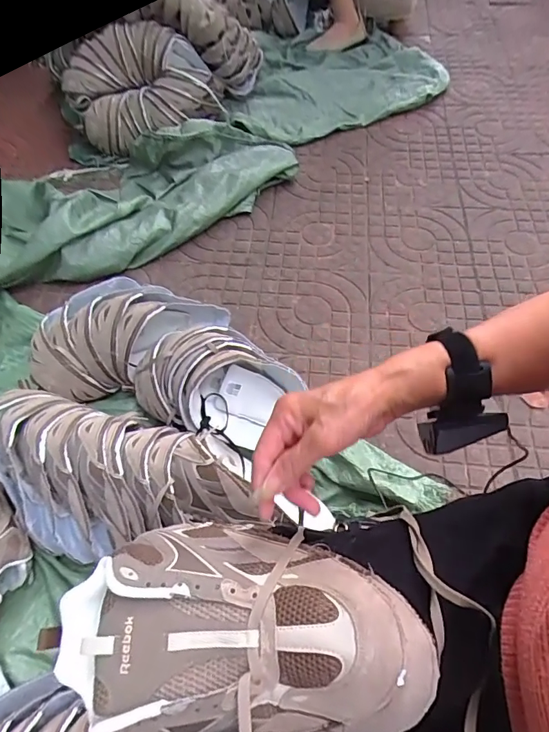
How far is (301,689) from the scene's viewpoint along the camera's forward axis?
301mm

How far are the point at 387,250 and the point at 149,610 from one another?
0.951 m

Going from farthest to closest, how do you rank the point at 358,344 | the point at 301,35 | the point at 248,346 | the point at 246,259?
the point at 301,35, the point at 246,259, the point at 358,344, the point at 248,346

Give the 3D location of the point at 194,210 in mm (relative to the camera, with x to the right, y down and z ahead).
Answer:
(-181, -354, 1005)

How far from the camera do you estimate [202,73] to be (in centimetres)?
106.9

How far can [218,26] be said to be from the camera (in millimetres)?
1056

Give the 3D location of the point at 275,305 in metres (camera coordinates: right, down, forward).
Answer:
(0.002, -0.134, 0.975)

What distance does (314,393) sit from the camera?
35.0 centimetres

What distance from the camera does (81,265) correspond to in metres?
0.935

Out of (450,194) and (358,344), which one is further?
(450,194)

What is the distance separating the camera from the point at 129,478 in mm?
629

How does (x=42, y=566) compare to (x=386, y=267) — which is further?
(x=386, y=267)

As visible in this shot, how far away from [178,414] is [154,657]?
469mm

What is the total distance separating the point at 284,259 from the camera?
3.405 feet

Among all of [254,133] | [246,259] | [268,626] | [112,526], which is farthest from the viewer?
[254,133]

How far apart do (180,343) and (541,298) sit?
54.1 cm

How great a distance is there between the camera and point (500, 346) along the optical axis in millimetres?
338

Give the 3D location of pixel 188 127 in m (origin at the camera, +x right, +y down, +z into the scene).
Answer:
(-0.207, -0.574, 1.062)

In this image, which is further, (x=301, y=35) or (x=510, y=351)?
(x=301, y=35)

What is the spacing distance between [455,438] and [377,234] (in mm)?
822

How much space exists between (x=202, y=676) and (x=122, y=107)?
1.165 m

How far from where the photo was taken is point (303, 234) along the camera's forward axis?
107.9 cm

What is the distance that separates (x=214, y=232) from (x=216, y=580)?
877 millimetres
